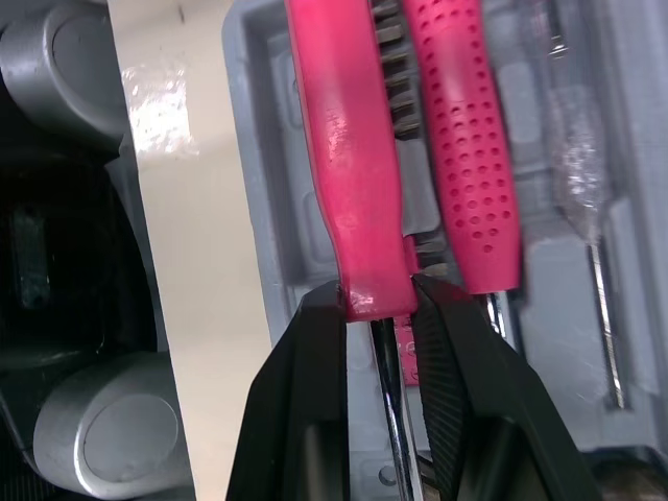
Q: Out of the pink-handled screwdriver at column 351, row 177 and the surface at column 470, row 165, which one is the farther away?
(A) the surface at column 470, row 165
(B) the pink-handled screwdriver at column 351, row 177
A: (A)
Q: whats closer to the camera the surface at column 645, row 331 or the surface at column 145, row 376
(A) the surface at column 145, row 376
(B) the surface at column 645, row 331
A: (B)
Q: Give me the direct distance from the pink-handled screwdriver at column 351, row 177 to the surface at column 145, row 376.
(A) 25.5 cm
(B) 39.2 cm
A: (A)
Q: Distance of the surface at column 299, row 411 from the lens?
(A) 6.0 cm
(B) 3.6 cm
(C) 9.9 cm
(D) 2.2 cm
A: (A)
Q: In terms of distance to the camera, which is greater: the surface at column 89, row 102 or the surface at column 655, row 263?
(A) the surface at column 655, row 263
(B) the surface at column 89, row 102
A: (B)
